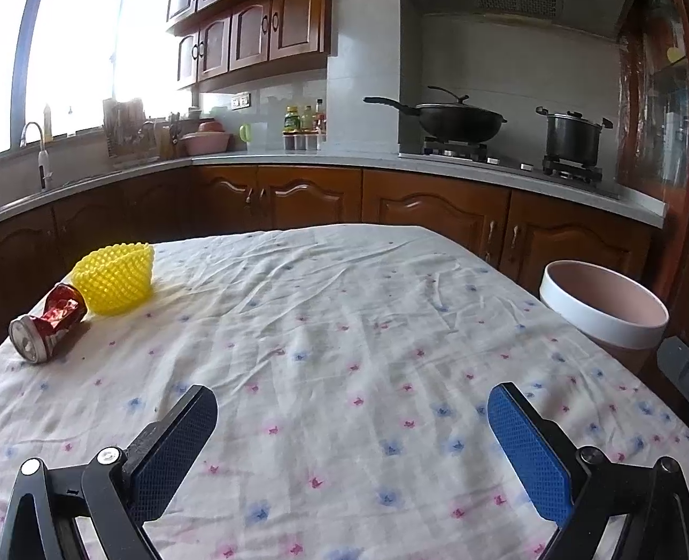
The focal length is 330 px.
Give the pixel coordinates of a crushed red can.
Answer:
(47,327)

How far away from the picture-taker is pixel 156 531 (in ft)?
0.372

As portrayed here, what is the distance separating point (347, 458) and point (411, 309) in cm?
19.1

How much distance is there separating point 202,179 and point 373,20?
1.038 metres

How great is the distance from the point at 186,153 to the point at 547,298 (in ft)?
6.568

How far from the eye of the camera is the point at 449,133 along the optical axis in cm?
104.2

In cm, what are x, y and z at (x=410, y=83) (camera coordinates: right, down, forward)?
(26.6, -81.4, 117.3)

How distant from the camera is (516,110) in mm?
1116

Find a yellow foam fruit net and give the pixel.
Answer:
(115,280)

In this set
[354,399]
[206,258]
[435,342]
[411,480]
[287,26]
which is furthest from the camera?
[287,26]

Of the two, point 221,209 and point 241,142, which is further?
point 241,142

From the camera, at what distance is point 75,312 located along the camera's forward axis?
25.9cm

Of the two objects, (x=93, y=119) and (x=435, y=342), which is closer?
(x=435, y=342)

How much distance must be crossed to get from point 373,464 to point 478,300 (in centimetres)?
24.5

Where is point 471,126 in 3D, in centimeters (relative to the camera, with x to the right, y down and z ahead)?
(43.4, -53.4, 99.2)

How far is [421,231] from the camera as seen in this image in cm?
58.8

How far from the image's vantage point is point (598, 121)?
3.086 feet

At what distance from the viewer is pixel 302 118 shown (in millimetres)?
1595

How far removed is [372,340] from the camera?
11.24 inches
